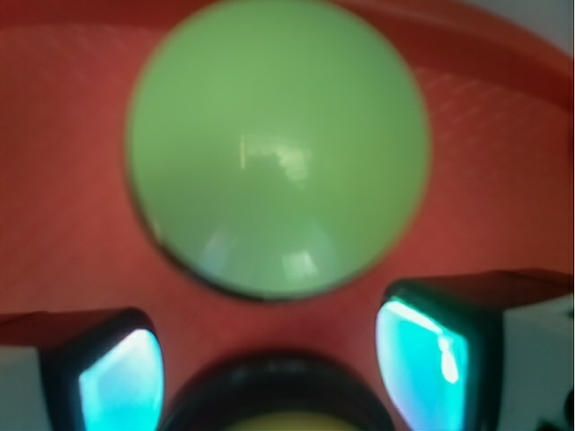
Which of the two, the spot at 520,32 or the spot at 350,190, is further from the camera? The spot at 520,32.
In three-dimensional space, how far apart are the spot at 520,32 and the spot at 350,190? Roughly 0.099 metres.
The spot at 488,91 further away than the spot at 225,60? Yes or no? Yes.
Is the spot at 370,69 at less than 0.03 metres from the camera? Yes or no? No.
